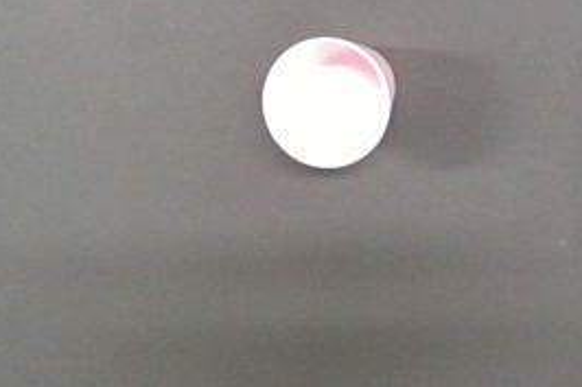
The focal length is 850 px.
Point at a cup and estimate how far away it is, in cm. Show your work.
Position in the image: (324, 103)
Edge pixels: (261, 103), (392, 103)
Size in pixels = 392 - 261 = 131 px
Real size ≈ 8.4 cm
Distance from the camera = focal length · real size / size in pixels = 850 · 8.4 / 131 = 54.5 cm
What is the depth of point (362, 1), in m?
0.568
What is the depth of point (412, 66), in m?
0.570
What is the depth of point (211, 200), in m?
0.612
